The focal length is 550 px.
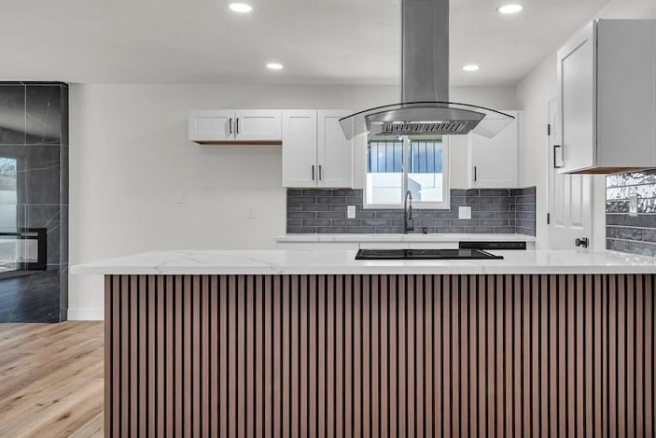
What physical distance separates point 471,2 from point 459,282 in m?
1.68

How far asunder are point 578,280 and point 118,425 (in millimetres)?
2222

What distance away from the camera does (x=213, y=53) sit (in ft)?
14.3

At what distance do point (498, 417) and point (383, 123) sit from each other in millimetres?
1614

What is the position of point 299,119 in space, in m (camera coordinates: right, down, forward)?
(-0.25, -0.90, 5.03)

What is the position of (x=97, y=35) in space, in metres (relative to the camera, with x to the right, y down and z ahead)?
(-1.58, -1.27, 4.00)

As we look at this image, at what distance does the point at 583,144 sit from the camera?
2550 mm

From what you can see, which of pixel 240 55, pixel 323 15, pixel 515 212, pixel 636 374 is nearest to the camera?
pixel 636 374

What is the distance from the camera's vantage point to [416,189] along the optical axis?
5251 millimetres

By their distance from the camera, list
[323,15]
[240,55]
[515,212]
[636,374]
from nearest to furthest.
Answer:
1. [636,374]
2. [323,15]
3. [240,55]
4. [515,212]

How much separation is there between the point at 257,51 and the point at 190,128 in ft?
3.79

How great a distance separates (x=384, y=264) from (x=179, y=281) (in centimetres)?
95

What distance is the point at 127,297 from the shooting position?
104 inches

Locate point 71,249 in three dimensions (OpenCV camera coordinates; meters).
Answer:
(-2.47, 0.30, 5.63)

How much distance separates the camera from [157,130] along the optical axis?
5.51 m

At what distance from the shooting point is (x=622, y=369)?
8.05ft

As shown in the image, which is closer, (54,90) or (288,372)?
(288,372)

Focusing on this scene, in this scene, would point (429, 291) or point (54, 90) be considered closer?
point (429, 291)

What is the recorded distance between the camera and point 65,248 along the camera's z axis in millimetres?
5595

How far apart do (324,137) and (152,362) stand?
284 cm

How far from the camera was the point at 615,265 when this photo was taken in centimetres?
227

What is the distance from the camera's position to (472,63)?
4.40 meters

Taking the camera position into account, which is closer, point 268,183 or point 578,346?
point 578,346
